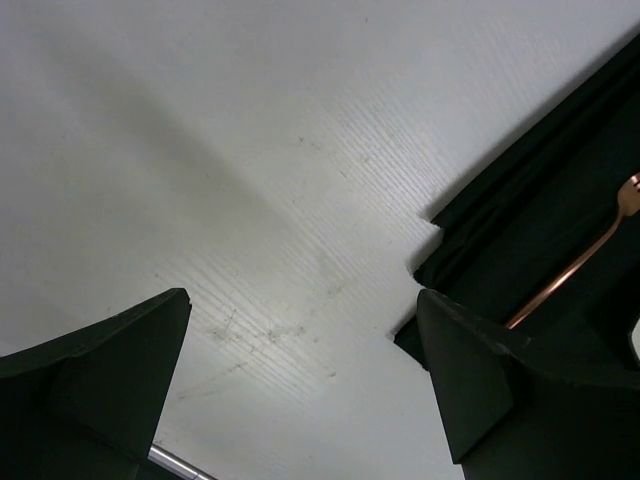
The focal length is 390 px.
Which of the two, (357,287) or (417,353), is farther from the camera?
(417,353)

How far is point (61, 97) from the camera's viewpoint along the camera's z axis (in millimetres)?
189

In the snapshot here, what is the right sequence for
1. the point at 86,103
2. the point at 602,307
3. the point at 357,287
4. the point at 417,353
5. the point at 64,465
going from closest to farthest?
the point at 64,465 → the point at 86,103 → the point at 357,287 → the point at 417,353 → the point at 602,307

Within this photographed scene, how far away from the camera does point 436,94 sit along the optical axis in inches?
8.87

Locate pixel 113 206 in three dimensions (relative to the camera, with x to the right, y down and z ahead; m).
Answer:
(-0.113, -0.021, 0.209)

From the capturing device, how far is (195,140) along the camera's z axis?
20.7 cm

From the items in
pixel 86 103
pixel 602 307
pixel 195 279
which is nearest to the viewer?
pixel 86 103

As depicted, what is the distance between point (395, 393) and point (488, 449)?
0.211 meters

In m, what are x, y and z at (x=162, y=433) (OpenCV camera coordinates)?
(-0.108, 0.126, 0.261)

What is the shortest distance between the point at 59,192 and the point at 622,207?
0.354 metres

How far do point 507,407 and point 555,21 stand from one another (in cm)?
24.1

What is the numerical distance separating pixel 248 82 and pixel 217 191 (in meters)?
0.060

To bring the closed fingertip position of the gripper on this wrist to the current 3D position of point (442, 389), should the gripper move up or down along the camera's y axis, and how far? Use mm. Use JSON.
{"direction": "down", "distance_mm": 28}

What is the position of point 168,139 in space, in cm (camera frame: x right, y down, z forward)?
(-8.1, -5.6, 20.4)

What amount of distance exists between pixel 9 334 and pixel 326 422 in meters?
0.207

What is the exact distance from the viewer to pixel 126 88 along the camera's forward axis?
0.193 m

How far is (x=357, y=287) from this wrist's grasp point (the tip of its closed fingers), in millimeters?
109

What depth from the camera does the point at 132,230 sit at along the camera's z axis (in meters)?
0.215

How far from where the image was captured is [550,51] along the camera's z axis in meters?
0.231

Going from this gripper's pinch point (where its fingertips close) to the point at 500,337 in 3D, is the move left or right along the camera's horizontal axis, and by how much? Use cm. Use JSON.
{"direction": "right", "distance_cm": 4.9}

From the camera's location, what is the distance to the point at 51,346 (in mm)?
88

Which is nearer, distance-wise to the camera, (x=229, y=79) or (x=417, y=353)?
(x=229, y=79)

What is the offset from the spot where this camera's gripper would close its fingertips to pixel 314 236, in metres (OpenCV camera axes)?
(0.001, -0.022, 0.088)

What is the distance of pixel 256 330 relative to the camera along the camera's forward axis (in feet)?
0.820

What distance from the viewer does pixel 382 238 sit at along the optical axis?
24.7 centimetres

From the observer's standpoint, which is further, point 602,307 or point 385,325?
point 602,307

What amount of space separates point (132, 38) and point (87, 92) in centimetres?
3.4
